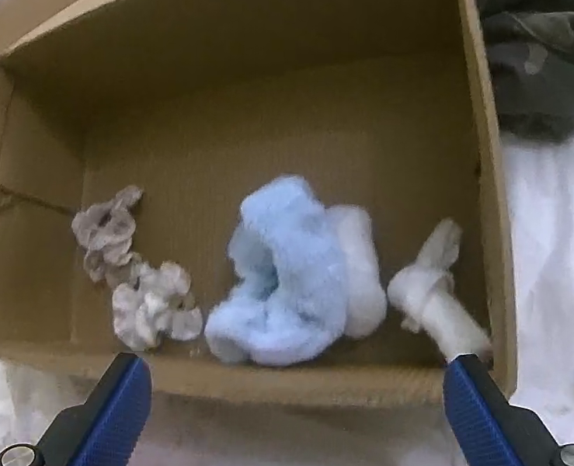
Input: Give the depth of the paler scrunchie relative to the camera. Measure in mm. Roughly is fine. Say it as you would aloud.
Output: Two hundred fifty-two millimetres
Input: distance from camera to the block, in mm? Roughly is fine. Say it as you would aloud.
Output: No block visible
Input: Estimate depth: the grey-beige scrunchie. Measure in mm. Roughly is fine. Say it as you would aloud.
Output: Two hundred eighty-one millimetres
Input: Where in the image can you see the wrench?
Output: No wrench in view
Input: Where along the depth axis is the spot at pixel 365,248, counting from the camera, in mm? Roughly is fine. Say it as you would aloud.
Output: Two hundred twenty-one millimetres
